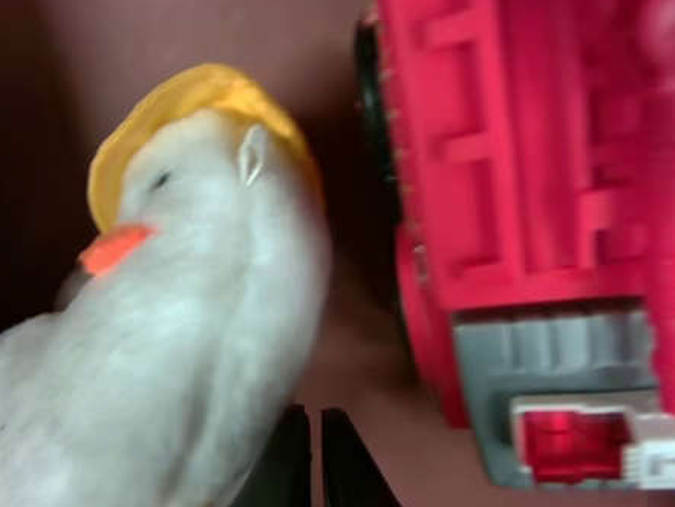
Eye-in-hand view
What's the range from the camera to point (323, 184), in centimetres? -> About 12.4 centimetres.
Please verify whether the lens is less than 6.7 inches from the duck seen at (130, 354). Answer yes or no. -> Yes.
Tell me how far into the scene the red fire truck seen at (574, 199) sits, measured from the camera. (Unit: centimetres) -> Estimated at 5.1 centimetres.
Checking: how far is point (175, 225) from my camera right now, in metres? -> About 0.091 metres from the camera.
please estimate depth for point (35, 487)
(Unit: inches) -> About 3.4 inches from the camera.
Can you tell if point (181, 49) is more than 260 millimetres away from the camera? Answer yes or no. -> No.
